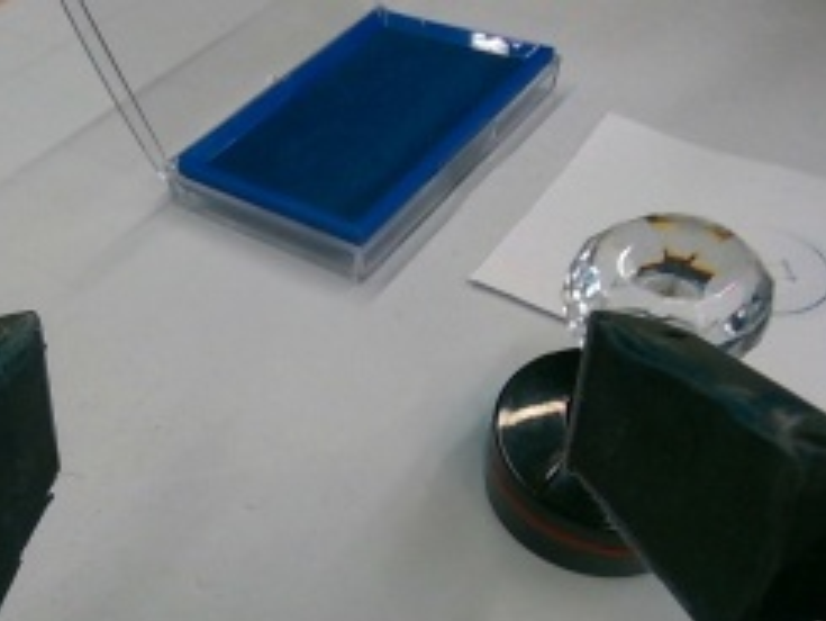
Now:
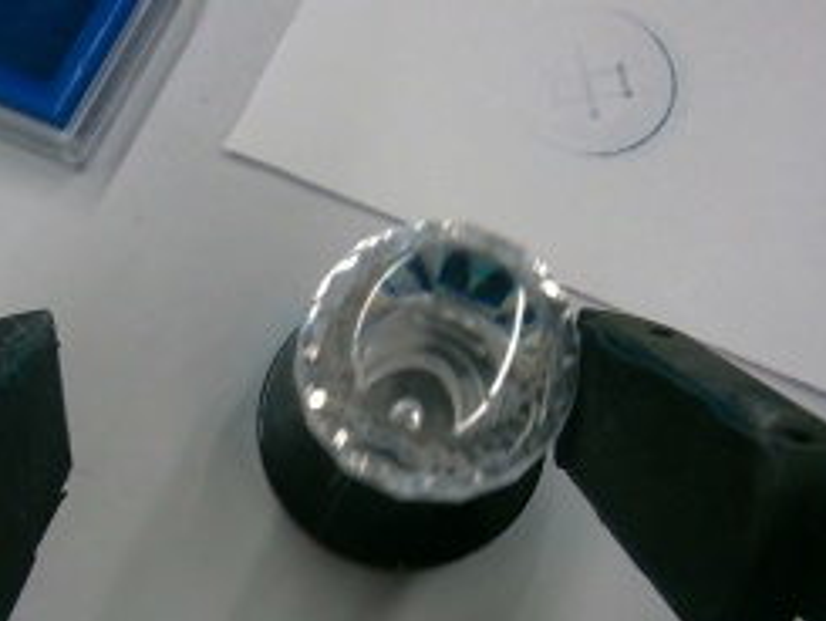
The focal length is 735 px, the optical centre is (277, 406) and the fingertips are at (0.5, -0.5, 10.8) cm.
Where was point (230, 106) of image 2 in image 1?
[474, 257]
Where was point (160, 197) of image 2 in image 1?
[416, 304]
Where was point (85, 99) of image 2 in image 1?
[378, 233]
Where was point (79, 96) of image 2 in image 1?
[374, 229]
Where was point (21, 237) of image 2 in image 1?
[309, 317]
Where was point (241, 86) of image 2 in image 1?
[483, 247]
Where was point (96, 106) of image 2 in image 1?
[382, 240]
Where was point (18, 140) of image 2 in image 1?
[321, 260]
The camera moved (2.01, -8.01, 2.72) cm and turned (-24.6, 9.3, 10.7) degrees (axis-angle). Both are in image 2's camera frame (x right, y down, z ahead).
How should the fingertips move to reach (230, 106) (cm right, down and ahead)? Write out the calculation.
Match in image 1: (474, 257)
Lens distortion: small
Without the rotation = (474, 257) rotated by (24.6, -9.3, -10.7) degrees = (308, -149)
Shift in y = -149 - 106 = -255 px
Pixels from centre = -149 - 406 = -555 px
Depth = (focal length * move down - pixels from centre * move ahead) / shift = (735 * (-8.01) - (-555) * 2.72) / (-255) = (-5887.35 - (-1509.6)) / (-255) = -4377.75 / (-255) = 17.2 cm
Right of the camera = (x - centre x) * depth / focal length = (230 - 277) * 17.2 / 735 = -1.1 cm
Down from the camera = (y - centre y) * depth / focal length = (106 - 406) * 17.2 / 735 = -7.0 cm
Offset = (right, down, depth) - fingertips = (-1.1, -7.0, 17.2) - (0.5, -0.5, 10.8) = (-1.6, -6.5, 6.4) cm
Between the fingers? no
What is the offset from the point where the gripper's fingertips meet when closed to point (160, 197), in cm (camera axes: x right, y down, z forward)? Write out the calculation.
Match in image 1: (416, 304)
Lens distortion: small
Without the rotation = (416, 304) rotated by (24.6, -9.3, -10.7) degrees = (250, -74)
Shift in y = -74 - 197 = -271 px
Pixels from centre = -74 - 406 = -480 px
Depth = (focal length * move down - pixels from centre * move ahead) / shift = (735 * (-8.01) - (-480) * 2.72) / (-271) = (-5887.35 - (-1305.6)) / (-271) = -4581.75 / (-271) = 16.9 cm
Right of the camera = (x - centre x) * depth / focal length = (160 - 277) * 16.9 / 735 = -2.7 cm
Down from the camera = (y - centre y) * depth / focal length = (197 - 406) * 16.9 / 735 = -4.8 cm
Offset = (right, down, depth) - fingertips = (-2.7, -4.8, 16.9) - (0.5, -0.5, 10.8) = (-3.2, -4.3, 6.1) cm
Between the fingers? no
